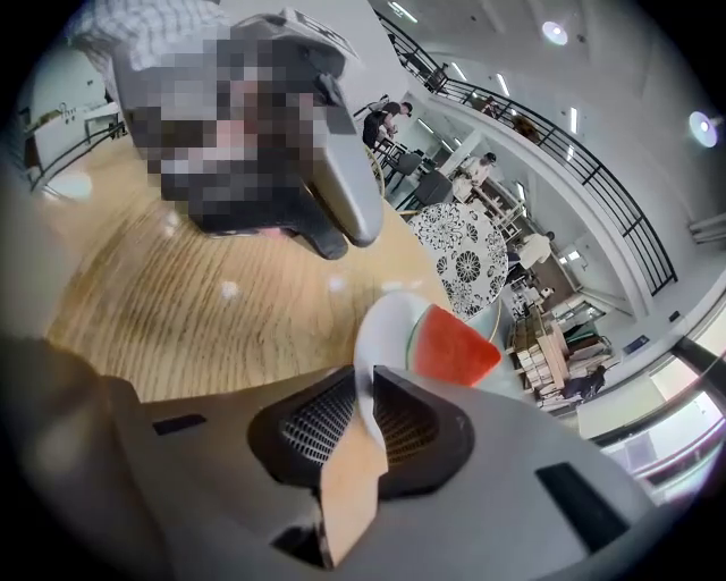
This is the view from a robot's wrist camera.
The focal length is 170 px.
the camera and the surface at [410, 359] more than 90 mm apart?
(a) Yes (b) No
a

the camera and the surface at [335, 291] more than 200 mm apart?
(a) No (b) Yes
a

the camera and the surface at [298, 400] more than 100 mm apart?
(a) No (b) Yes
a

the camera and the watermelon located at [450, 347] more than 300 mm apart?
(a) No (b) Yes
a

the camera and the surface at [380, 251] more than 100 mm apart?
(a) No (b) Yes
b

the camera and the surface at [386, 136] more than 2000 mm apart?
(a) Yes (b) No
a

